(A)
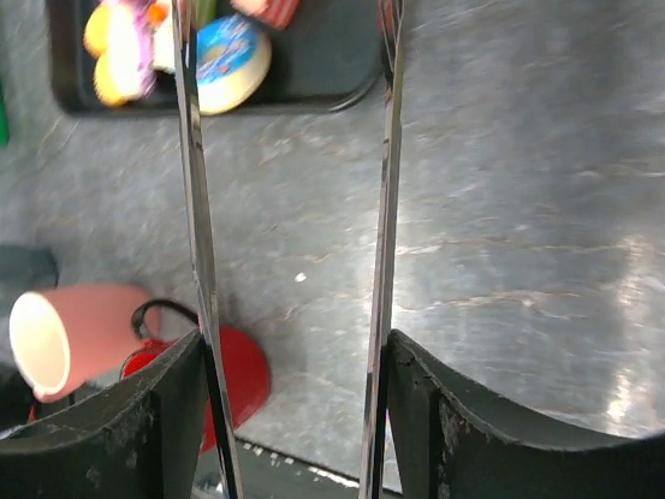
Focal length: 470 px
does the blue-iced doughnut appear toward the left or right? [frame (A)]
Left.
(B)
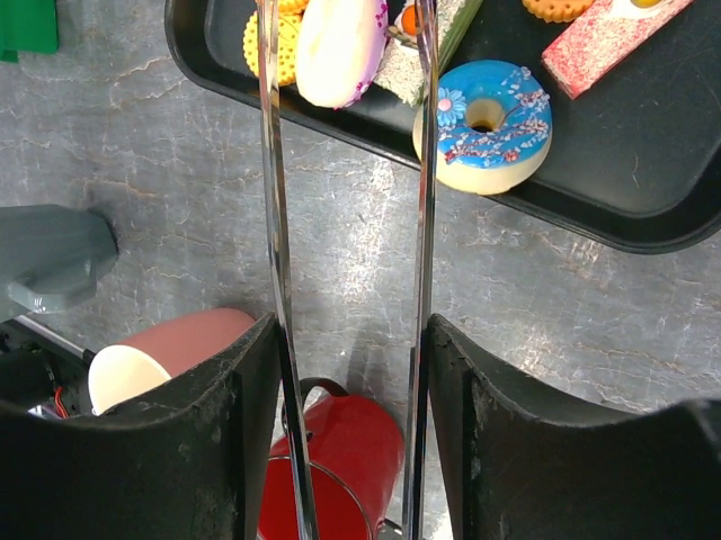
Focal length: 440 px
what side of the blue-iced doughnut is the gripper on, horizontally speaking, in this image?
Left.
